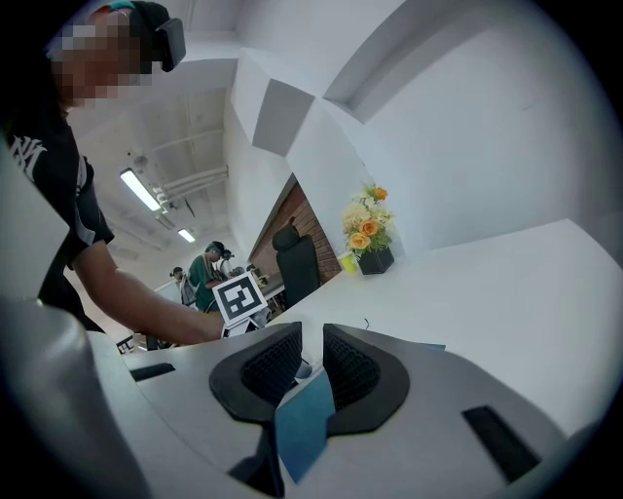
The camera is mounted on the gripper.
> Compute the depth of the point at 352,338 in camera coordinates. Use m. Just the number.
0.082
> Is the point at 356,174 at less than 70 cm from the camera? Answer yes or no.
Yes.
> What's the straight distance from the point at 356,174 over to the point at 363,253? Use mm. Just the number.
300
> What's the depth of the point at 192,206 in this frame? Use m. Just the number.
2.812
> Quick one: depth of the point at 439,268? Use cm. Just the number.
29.9
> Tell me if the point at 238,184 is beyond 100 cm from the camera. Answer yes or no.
Yes.
